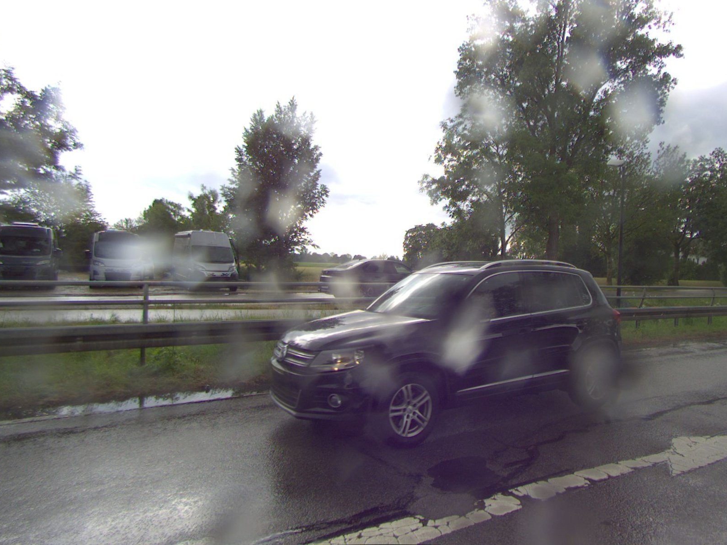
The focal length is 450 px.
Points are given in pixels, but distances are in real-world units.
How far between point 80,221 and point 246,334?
55.5 meters

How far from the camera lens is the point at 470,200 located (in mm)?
28609

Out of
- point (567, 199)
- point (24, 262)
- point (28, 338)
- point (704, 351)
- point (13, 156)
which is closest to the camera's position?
point (28, 338)

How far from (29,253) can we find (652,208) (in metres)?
44.1

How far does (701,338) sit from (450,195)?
19660 mm

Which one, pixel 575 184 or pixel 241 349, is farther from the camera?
pixel 575 184

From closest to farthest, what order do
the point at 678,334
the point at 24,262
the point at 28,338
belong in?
the point at 28,338
the point at 678,334
the point at 24,262

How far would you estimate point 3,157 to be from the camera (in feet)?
51.9

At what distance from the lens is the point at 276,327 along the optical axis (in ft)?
22.8

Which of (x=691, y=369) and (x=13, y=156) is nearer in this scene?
(x=691, y=369)

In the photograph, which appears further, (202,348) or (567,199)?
(567,199)

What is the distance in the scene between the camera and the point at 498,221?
3090 centimetres

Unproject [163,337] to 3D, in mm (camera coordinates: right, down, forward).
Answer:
(-2679, 840, 6181)

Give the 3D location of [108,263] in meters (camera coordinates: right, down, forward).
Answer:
(-10.85, -0.37, 19.84)

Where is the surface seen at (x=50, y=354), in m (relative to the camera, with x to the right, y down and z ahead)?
(-4.60, 1.17, 6.88)

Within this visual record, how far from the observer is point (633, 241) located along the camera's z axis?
139 feet

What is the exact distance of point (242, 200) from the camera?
106 feet

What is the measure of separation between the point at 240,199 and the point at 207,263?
12650mm

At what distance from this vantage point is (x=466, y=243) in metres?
32.1

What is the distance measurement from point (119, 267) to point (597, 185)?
1365 inches

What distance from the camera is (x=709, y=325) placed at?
41.6ft

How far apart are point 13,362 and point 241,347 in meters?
3.07

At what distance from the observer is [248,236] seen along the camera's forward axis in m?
34.8
